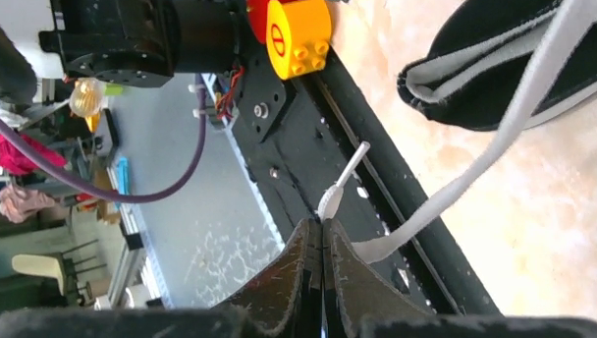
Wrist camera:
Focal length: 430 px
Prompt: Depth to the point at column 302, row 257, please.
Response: 0.103 m

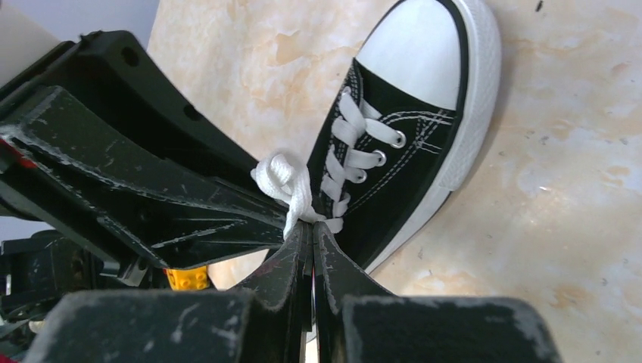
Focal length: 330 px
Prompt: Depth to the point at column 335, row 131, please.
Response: 0.183 m

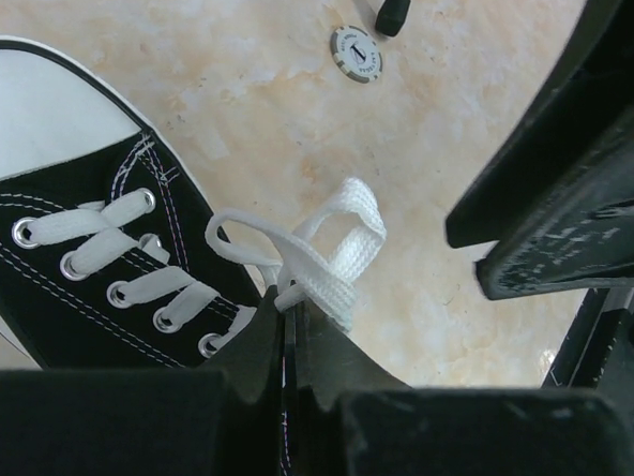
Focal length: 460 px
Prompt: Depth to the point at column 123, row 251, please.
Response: 0.146 m

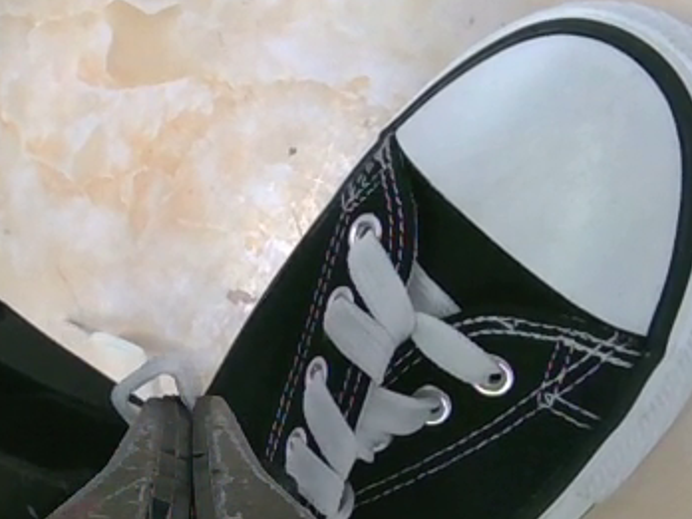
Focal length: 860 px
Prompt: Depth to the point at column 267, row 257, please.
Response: 0.252 m

